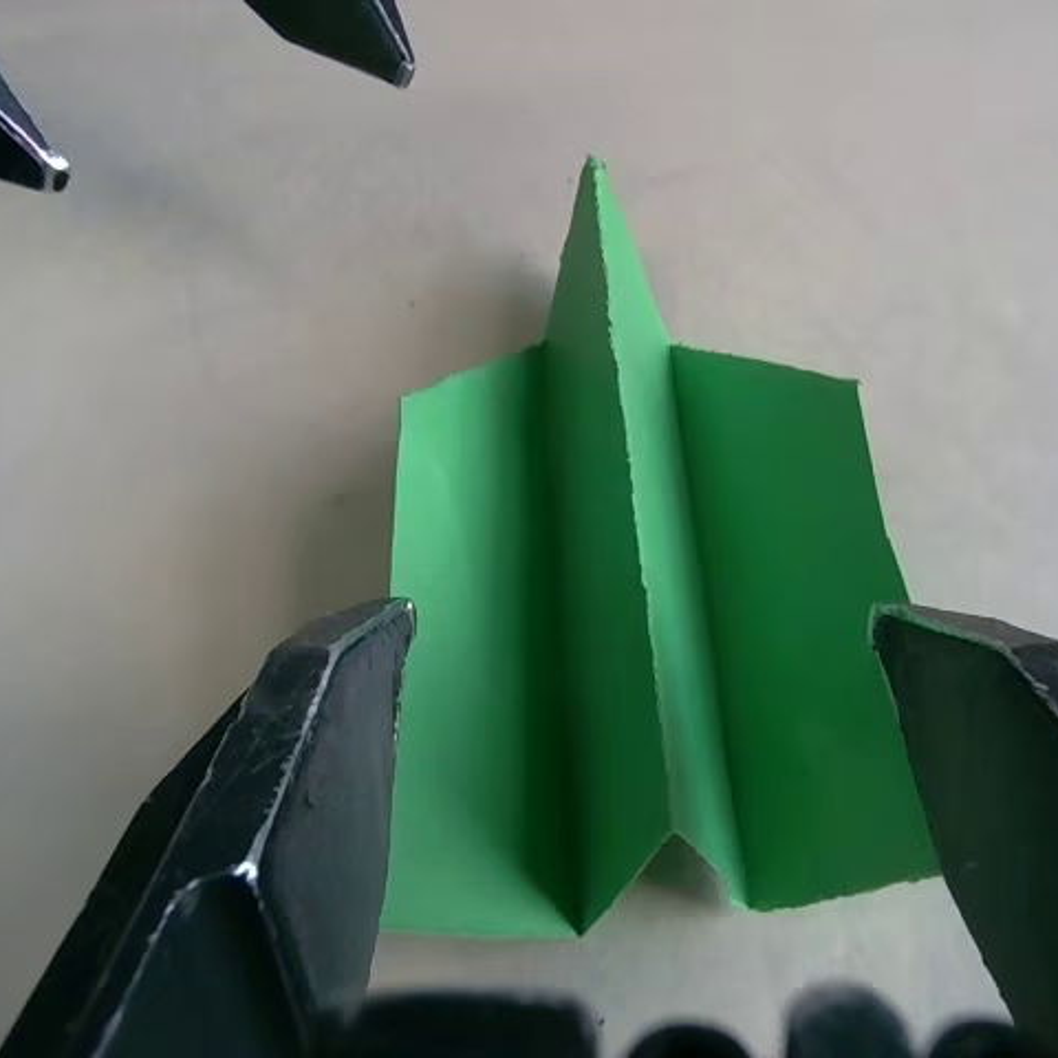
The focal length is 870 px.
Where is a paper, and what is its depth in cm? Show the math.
Pixel: (646, 560)
Opposite edges: (395, 568), (879, 516)
Size in the image = sqrt((879 - 395)^2 + (568 - 516)^2) = 487 px
True size: about 7.3 cm
Distance = focal length * true size / size in the image = 870 * 7.3 / 487 = 13.0 cm
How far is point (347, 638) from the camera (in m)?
0.081
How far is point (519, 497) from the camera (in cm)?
15.4
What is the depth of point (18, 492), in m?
0.158
